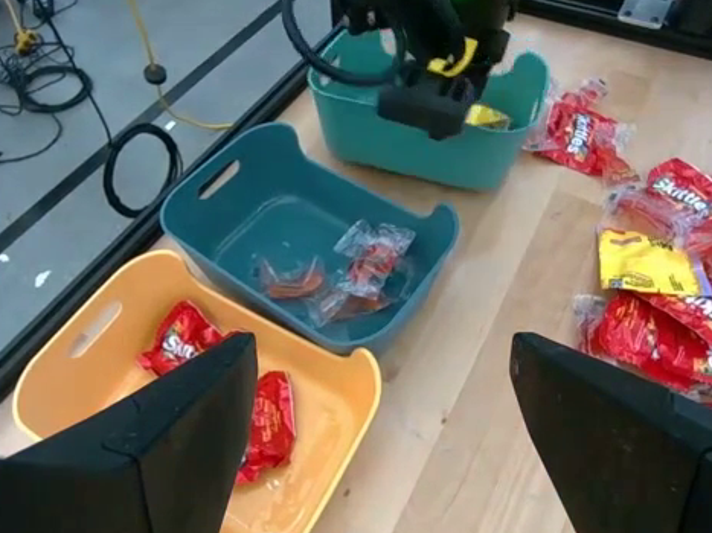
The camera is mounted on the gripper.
If you stretched a string from the orange bin @ (313, 448) straight to the spot at (491, 465), how long would it be in centimeters? Roughly is fine. Don't use digits.
Twelve centimetres
So how far away from us is the spot at (73, 20) in this picture in centimeters? Roughly is fine. Don't use digits.
Two hundred thirty-two centimetres
From this vantage point, how far off is the spot at (630, 253) in centimeters? Roughly is fine. Don't use digits.
Forty-two centimetres
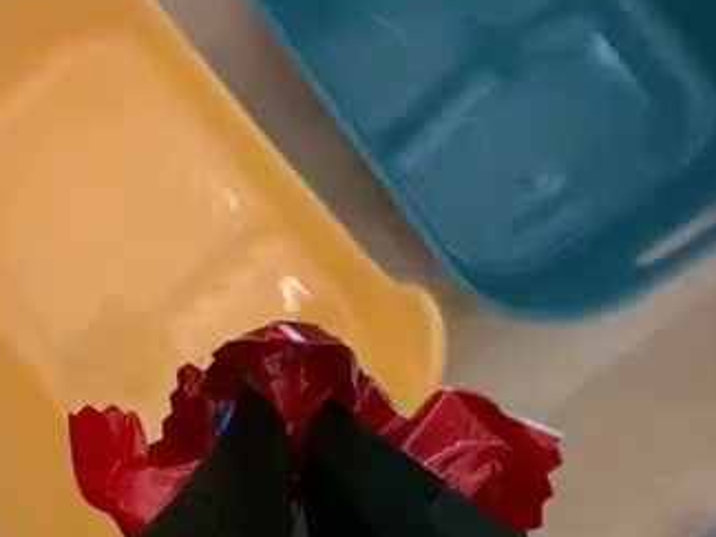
If you stretched a string from the orange bin @ (56, 237) straight to the spot at (624, 348), how long would it be in centimeters? Roughly is fine. Don't use digits.
Twenty-two centimetres
So how far away from us is the spot at (288, 230) in this picture in centimeters? Roughly is fine. Don't use digits.
Twenty-seven centimetres
From this vantage point, how far off is the orange bin @ (56, 237) in centimeters? Roughly is fine. Don't use digits.
Twenty-seven centimetres
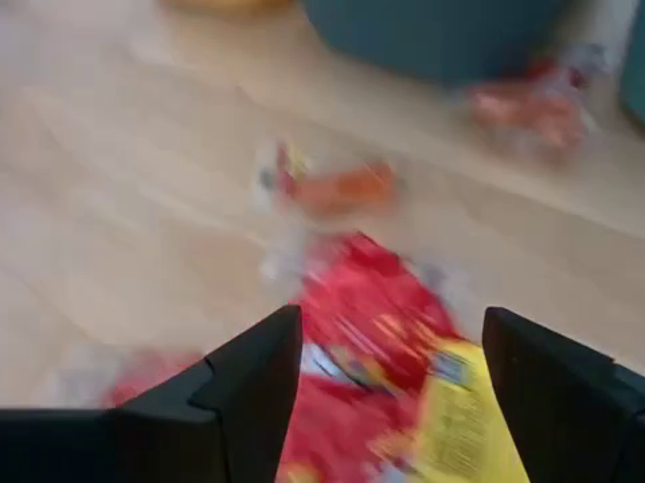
If you stretched a string from the red packet @ (366, 334) straight to the spot at (28, 136), how long would it be in centimeters? Roughly is fine. Don't use digits.
Twenty-four centimetres
So how far away from us is the red packet @ (366, 334) in this picture in centimeters? Roughly is fine. Don't use digits.
Fifteen centimetres
From this vantage point, how far off is the yellow packet @ (458, 423) in centimeters? Roughly is fine. Don't use digits.
Twelve centimetres
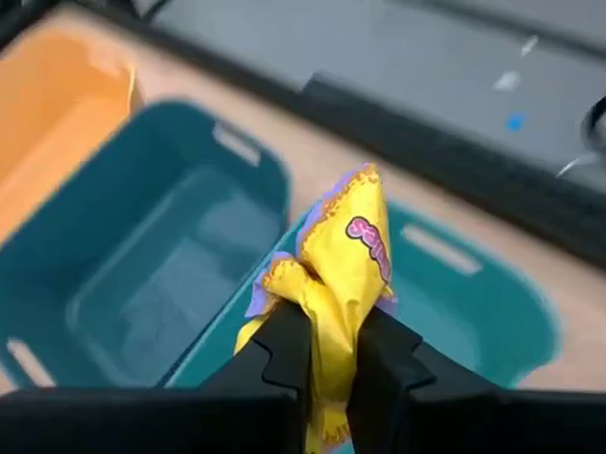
If you stretched a string from the spot at (542, 341) straight to the yellow candy packet @ (338, 259), how long would it be in centimeters? Roughly is fine. Don't use digits.
Sixteen centimetres
So how far away from us is the yellow candy packet @ (338, 259) in this picture in centimeters? Roughly is fine. Don't use digits.
Nine centimetres
From this vantage point, how far off is the spot at (599, 212) in centimeters? Roughly is fine. Don't use digits.
Twenty-nine centimetres
